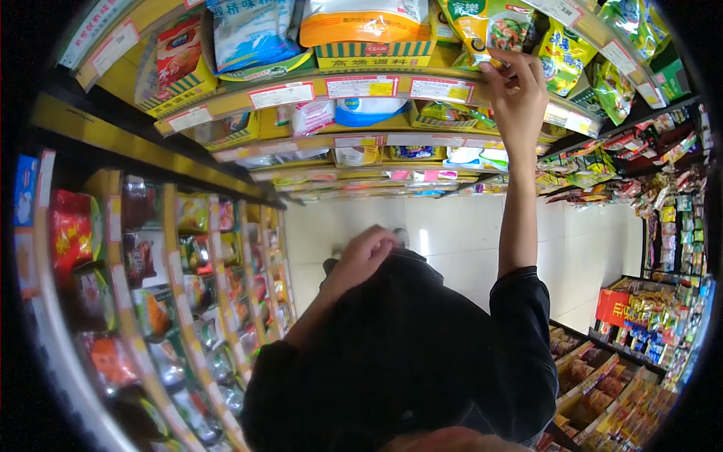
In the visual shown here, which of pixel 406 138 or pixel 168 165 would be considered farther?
pixel 168 165

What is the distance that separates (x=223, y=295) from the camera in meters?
0.651

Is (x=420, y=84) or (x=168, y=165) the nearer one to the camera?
(x=420, y=84)

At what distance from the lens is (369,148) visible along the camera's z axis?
1.909 feet

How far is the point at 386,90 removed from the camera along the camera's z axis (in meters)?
0.274

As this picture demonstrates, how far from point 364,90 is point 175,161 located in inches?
30.49

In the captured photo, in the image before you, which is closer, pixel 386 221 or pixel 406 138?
pixel 406 138

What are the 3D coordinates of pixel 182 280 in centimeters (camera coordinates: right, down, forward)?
(-49.5, 15.6, 45.1)

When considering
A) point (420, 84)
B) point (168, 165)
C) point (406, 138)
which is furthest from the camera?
point (168, 165)

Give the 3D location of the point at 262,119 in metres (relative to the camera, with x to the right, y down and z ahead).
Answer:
(-0.230, -0.220, 0.427)

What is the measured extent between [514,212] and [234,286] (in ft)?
3.016

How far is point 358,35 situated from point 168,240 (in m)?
0.613

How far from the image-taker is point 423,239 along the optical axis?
4.057 metres

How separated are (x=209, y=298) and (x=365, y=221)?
104.7cm

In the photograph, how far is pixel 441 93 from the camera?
0.277 metres

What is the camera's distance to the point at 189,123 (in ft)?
0.846

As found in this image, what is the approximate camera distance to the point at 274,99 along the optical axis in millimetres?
266

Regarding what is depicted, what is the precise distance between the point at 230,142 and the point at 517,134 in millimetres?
503

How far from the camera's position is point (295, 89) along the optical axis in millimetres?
256

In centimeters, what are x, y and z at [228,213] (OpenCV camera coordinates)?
(-56.5, -3.1, 80.7)

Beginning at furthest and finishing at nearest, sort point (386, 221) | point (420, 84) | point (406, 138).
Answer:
point (386, 221)
point (406, 138)
point (420, 84)

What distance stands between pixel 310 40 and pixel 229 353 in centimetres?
88.0

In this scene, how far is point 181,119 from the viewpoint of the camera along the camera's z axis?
247mm
